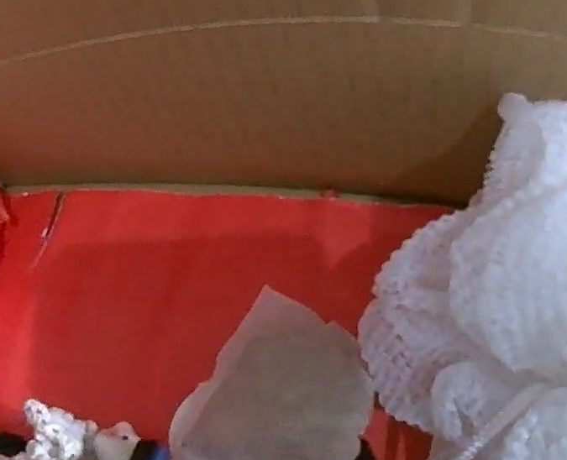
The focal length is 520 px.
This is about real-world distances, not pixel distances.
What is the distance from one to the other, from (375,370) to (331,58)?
0.069 m

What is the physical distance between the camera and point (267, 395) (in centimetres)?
12.1

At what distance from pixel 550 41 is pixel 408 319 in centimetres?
6.3

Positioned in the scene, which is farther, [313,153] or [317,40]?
[313,153]

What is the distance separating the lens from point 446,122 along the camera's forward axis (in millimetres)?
115

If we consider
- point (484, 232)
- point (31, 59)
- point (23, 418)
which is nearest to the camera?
point (484, 232)

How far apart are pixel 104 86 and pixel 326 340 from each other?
3.49 inches

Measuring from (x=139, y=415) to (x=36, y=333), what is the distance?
0.169ft

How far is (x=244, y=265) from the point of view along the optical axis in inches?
6.01

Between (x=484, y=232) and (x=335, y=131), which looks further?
(x=335, y=131)

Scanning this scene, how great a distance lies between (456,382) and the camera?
9.1cm

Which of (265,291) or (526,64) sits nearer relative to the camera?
(526,64)

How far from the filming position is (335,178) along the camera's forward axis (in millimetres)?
147

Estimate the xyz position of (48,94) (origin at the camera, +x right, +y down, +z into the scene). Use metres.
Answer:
(-0.066, -0.041, 0.133)

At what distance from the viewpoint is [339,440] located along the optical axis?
108 millimetres

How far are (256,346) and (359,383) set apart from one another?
0.032 metres

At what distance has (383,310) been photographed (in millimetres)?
108

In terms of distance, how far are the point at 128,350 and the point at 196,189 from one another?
5.6 cm

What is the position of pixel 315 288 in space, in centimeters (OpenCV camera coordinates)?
(0.9, 1.6, 14.5)

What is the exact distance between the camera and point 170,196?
0.170 m

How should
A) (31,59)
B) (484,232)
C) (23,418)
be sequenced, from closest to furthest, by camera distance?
1. (484,232)
2. (31,59)
3. (23,418)

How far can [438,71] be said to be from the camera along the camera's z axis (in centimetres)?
10.2

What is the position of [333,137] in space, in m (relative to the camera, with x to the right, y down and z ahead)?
(0.013, -0.024, 0.131)
